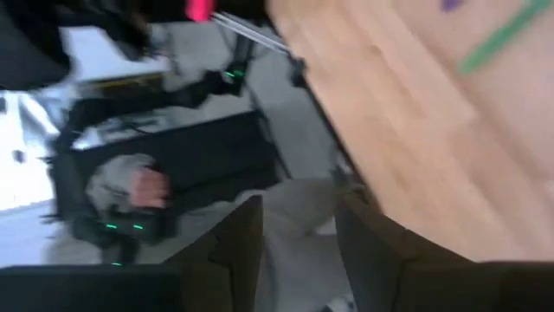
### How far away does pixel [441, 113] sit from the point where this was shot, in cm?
30.8 cm.

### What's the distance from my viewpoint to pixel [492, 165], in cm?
27.6 cm.

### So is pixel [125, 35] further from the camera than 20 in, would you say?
No.

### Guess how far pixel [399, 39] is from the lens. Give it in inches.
13.0 in.

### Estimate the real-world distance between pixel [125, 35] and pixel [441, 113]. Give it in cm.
31.4 cm.

